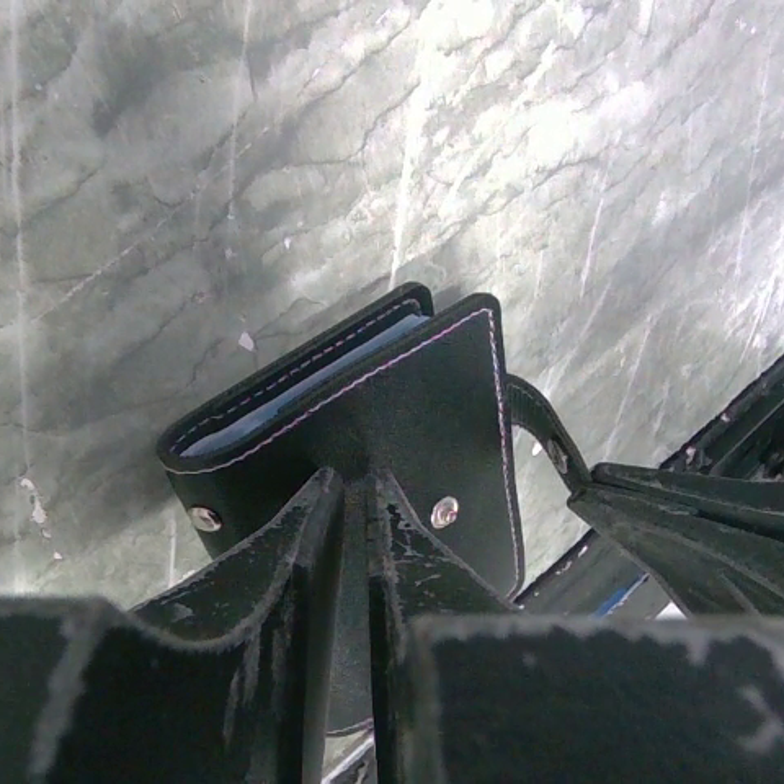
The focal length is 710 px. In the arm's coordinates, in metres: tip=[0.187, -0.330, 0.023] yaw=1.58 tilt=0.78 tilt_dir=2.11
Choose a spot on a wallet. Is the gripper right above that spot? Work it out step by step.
Wallet: pixel (394, 396)
Where the gripper would land: (299, 440)
Error right in the picture ≈ 0.014 m
Error up in the picture ≈ 0.014 m
Picture right, in the arm's axes = (cos(yaw), sin(yaw)) = (cos(1.58), sin(1.58)) = (-0.009, 1.000)
Picture up, in the arm's axes = (-sin(yaw), cos(yaw)) = (-1.000, -0.009)
Move = error right · picture right + error up · picture up = 0.014 · (-0.009, 1.000) + 0.014 · (-1.000, -0.009) = (-0.014, 0.014) m
Goal = tip + move = (0.187, -0.330) + (-0.014, 0.014) = (0.173, -0.316) m
Length of the move = √((-0.014)² + 0.014²) = 0.01980 m
Lined up (within 0.02 m)? 0.01980 < 0.02, so yes
